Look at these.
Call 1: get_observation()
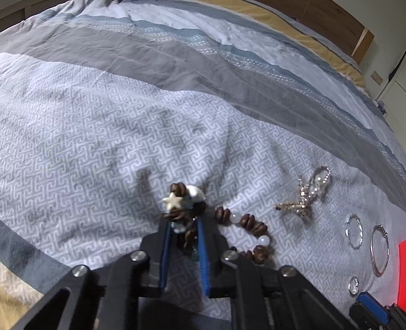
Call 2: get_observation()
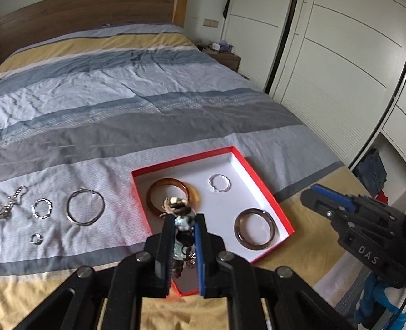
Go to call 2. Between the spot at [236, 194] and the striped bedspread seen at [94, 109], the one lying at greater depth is the striped bedspread seen at [94, 109].
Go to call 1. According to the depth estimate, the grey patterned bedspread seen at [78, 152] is 11.2cm from the camera.
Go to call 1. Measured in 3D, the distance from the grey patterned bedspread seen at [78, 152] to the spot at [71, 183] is 2.4cm.
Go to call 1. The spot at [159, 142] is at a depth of 13.6cm.
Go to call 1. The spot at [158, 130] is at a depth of 14.3cm.
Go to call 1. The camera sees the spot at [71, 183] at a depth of 9.9cm.
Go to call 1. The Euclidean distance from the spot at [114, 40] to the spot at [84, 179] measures 26.0cm.
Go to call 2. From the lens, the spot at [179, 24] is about 141.9cm away.
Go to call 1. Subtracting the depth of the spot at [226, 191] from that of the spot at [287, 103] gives 11.3cm.
